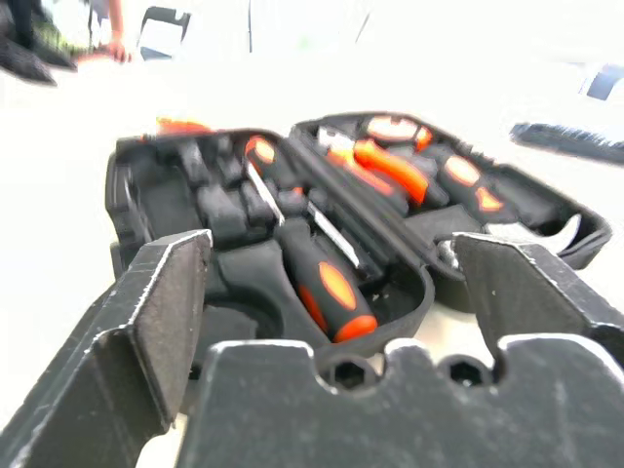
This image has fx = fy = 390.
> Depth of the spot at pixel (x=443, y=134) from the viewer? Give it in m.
About 0.346 m from the camera.
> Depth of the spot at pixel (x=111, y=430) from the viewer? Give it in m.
About 0.063 m from the camera.
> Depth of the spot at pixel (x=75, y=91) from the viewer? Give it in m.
About 0.520 m from the camera.
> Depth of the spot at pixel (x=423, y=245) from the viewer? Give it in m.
About 0.219 m from the camera.
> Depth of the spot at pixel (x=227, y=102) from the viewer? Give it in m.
About 0.508 m from the camera.
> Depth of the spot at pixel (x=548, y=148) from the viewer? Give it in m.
About 0.416 m from the camera.
